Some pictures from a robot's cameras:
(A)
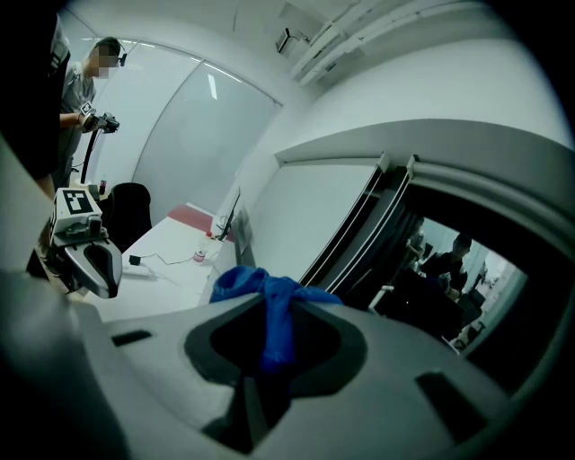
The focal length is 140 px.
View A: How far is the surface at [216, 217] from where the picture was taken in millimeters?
Approximately 1500 mm
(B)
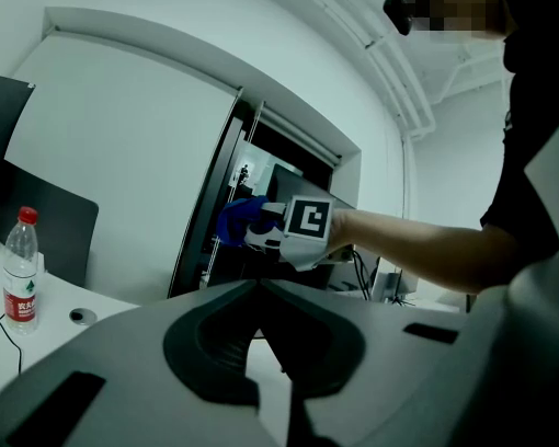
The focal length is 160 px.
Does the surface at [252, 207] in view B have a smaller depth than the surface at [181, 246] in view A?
Yes
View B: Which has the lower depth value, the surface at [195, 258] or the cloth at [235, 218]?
The cloth at [235, 218]
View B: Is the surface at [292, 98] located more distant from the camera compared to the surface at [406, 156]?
No
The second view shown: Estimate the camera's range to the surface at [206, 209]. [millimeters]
Approximately 700 mm
